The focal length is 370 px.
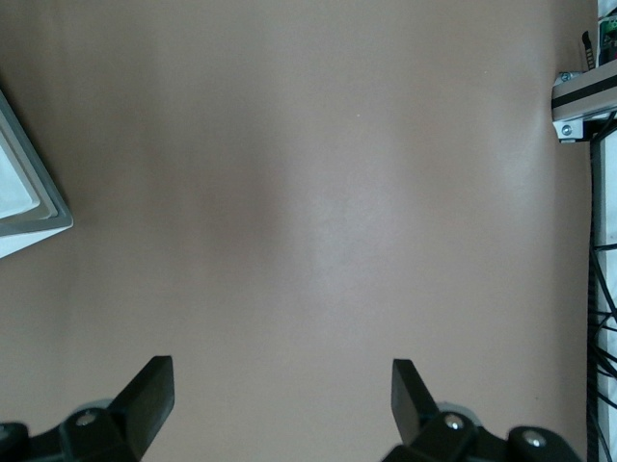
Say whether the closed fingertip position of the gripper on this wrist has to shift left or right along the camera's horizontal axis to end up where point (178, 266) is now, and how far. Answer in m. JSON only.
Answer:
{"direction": "left", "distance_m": 0.140}

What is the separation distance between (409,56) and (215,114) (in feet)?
0.738

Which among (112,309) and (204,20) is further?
(112,309)

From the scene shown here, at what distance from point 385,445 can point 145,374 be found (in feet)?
1.374

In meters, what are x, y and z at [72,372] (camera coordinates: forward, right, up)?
(0.430, -0.277, -0.164)

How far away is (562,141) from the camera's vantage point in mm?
433

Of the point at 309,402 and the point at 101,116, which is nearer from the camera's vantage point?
the point at 101,116

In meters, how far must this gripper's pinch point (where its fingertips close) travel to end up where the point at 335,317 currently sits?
0.281

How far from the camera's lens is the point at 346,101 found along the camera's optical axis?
416mm

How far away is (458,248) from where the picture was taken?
0.439 meters

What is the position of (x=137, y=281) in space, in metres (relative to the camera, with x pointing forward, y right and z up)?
(0.423, -0.198, -0.056)

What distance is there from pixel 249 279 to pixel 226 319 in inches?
2.13

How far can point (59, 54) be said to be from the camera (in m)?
0.394

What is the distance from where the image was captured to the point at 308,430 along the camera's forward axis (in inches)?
17.78

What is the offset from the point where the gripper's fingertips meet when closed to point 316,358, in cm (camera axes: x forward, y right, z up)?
(27.9, 1.8, -9.0)

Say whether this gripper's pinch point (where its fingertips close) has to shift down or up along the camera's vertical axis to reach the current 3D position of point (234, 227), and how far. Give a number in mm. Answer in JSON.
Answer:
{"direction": "up", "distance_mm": 65}

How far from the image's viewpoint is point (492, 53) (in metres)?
0.419

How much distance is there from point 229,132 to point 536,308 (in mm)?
420

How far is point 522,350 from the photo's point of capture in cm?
45.6

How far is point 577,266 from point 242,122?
43.3 centimetres

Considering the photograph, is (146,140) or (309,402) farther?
(309,402)

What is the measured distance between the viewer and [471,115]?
424 mm

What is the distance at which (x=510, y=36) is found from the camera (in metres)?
0.418

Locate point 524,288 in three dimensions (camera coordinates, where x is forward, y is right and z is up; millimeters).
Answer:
(448, 259, -68)

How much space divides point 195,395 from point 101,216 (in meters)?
0.234
